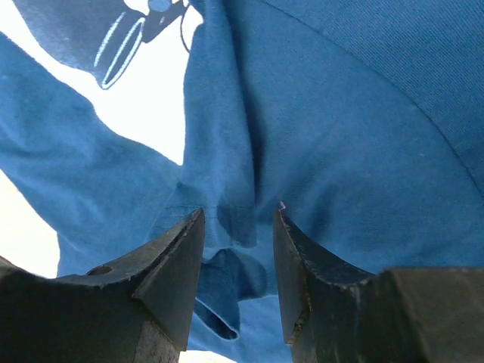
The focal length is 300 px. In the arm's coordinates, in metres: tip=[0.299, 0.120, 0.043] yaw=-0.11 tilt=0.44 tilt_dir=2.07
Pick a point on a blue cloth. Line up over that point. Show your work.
Blue cloth: at (338, 110)
Going straight down, the gripper lands at: (246, 198)
Offset right in the picture: about 0.042 m
Offset up in the picture: about 0.051 m
Picture right, in the arm's axes = (cos(yaw), sin(yaw)) = (cos(-0.11), sin(-0.11)) = (0.994, -0.110)
Picture up, in the arm's axes = (-sin(yaw), cos(yaw)) = (0.110, 0.994)
Move = offset right * picture right + offset up * picture up = 0.042 * (0.994, -0.110) + 0.051 * (0.110, 0.994) = (0.047, 0.046) m
New position = tip + move = (0.299, 0.120) + (0.047, 0.046) = (0.346, 0.166) m
Distance to move = sqrt(0.047^2 + 0.046^2) = 0.066 m
Already lined up (within 0.02 m)? 0.066 >= 0.02, so no
